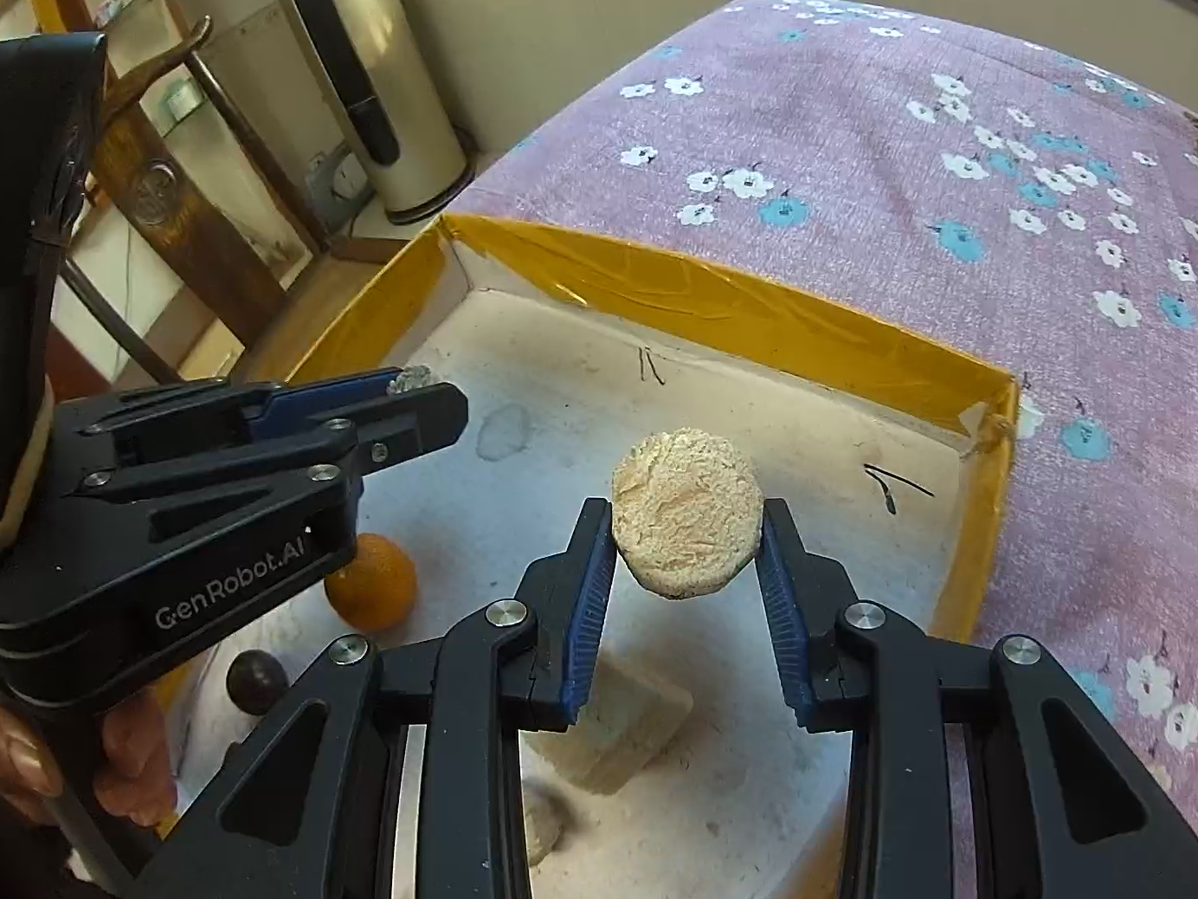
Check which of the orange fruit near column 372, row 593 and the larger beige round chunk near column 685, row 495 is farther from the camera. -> The orange fruit
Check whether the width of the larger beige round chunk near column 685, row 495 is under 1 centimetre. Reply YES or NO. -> NO
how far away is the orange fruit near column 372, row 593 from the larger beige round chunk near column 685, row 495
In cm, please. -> 10.6 centimetres
